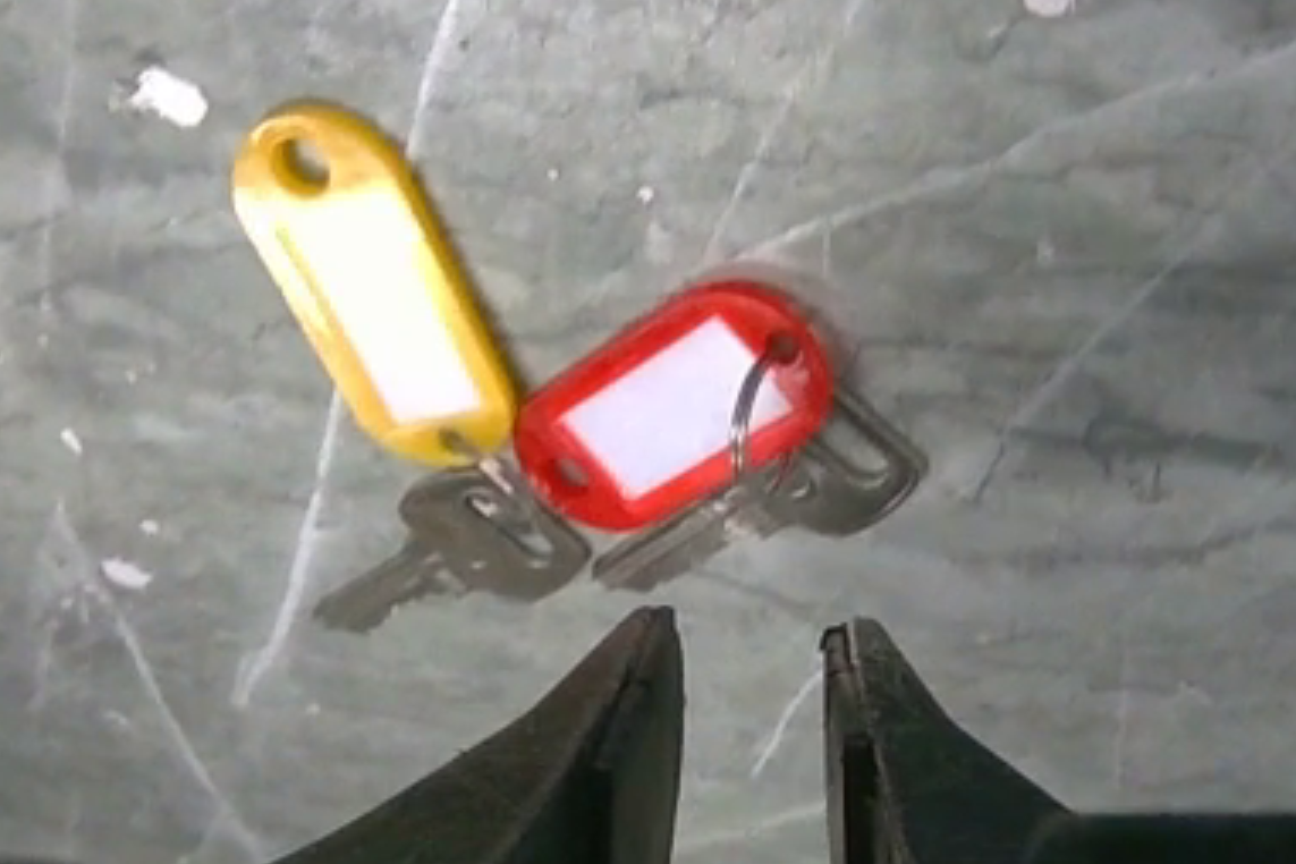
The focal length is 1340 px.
Which appears later when sweeping across the photo from left to right, the red-headed key at (624, 443) or the yellow tag at (328, 198)?
Options: the red-headed key | the yellow tag
Answer:
the red-headed key
Assuming x increases rightward, does the yellow tag at (328, 198) have a larger x-coordinate than the image's centre pixel?
Options: yes | no
Answer:
no
Would the yellow tag at (328, 198) have a bigger row number than the red-headed key at (624, 443) in an image array where row 0 is the top?
Options: yes | no
Answer:
no
